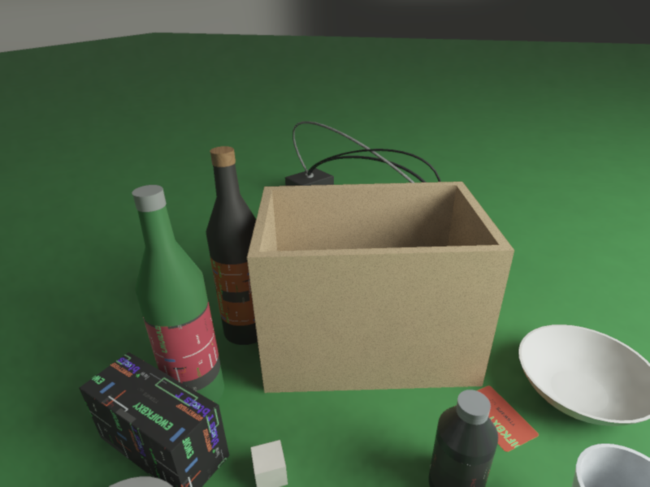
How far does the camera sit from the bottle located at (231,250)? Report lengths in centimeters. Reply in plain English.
The picture puts the bottle located at (231,250) at a depth of 59.3 cm.
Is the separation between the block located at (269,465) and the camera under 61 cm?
Yes.
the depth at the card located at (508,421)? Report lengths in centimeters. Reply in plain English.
In this image, the depth of the card located at (508,421) is roughly 55.3 cm.
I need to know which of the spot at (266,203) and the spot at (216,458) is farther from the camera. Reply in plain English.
Of the pair the spot at (266,203) and the spot at (216,458), the one farther out is the spot at (266,203).
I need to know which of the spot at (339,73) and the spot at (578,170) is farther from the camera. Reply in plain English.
Of the spot at (339,73) and the spot at (578,170), the more distant from the viewpoint is the spot at (339,73).
